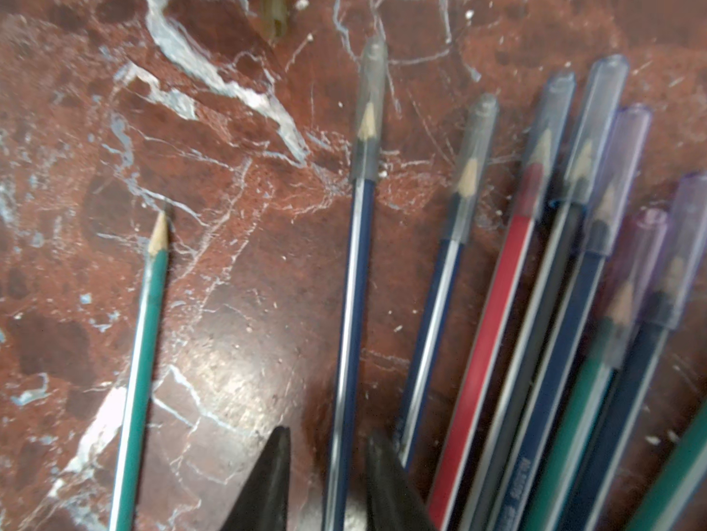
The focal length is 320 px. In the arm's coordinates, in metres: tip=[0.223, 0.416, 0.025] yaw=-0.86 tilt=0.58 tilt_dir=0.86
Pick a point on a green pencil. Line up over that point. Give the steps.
Green pencil: at (142, 340)
Where the gripper would land: (331, 428)
Offset right in the image ~ -0.066 m
Offset up in the image ~ 0.025 m
Image right, in the arm's axes = (cos(yaw), sin(yaw)) = (cos(-0.86), sin(-0.86)) = (0.652, -0.758)
Image up, in the arm's axes = (-sin(yaw), cos(yaw)) = (0.758, 0.652)
Move = offset right * image right + offset up * image up = -0.066 * (0.652, -0.758) + 0.025 * (0.758, 0.652) = (-0.024, 0.066) m
New position = tip + move = (0.223, 0.416) + (-0.024, 0.066) = (0.199, 0.482) m
Distance to move = sqrt((-0.024)**2 + 0.066**2) = 0.070 m
Lined up before the move (within 0.02 m)? 0.070 >= 0.02, so no
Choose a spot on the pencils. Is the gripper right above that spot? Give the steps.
Pencils: at (539, 319)
Where the gripper would land: (331, 428)
Offset right in the image ~ 0.065 m
Offset up in the image ~ 0.033 m
Image right, in the arm's axes = (cos(yaw), sin(yaw)) = (cos(-0.86), sin(-0.86)) = (0.652, -0.758)
Image up, in the arm's axes = (-sin(yaw), cos(yaw)) = (0.758, 0.652)
Move = offset right * image right + offset up * image up = 0.065 * (0.652, -0.758) + 0.033 * (0.758, 0.652) = (0.067, -0.028) m
New position = tip + move = (0.223, 0.416) + (0.067, -0.028) = (0.290, 0.388) m
Distance to move = sqrt(0.067**2 + (-0.028)**2) = 0.073 m
Lined up (within 0.02 m)? 0.073 >= 0.02, so no
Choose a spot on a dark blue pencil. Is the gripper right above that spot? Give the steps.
Dark blue pencil: at (346, 315)
Where the gripper would land: (331, 428)
Offset right in the image ~ 0.005 m
Offset up in the image ~ 0.033 m
Image right, in the arm's axes = (cos(yaw), sin(yaw)) = (cos(-0.86), sin(-0.86)) = (0.652, -0.758)
Image up, in the arm's axes = (-sin(yaw), cos(yaw)) = (0.758, 0.652)
Move = offset right * image right + offset up * image up = 0.005 * (0.652, -0.758) + 0.033 * (0.758, 0.652) = (0.028, 0.018) m
New position = tip + move = (0.223, 0.416) + (0.028, 0.018) = (0.251, 0.434) m
Distance to move = sqrt(0.028**2 + 0.018**2) = 0.033 m
Lined up (within 0.02 m)? 0.033 >= 0.02, so no
